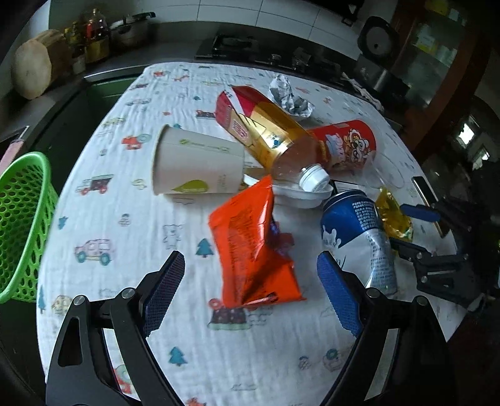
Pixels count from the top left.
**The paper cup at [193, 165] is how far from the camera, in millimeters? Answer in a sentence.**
From the lens, the paper cup at [193, 165] is about 162 mm away.

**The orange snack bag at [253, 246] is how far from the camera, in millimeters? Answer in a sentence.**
From the lens, the orange snack bag at [253, 246] is about 130 mm away.

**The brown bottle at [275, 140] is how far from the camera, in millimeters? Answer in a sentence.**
From the lens, the brown bottle at [275, 140] is about 186 mm away.

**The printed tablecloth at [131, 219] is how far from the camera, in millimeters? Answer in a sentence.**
From the lens, the printed tablecloth at [131, 219] is about 171 mm away.

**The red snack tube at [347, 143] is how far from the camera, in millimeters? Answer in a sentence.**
From the lens, the red snack tube at [347, 143] is about 218 mm away.

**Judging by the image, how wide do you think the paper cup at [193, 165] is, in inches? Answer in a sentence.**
In reality, the paper cup at [193, 165] is 2.3 in wide.

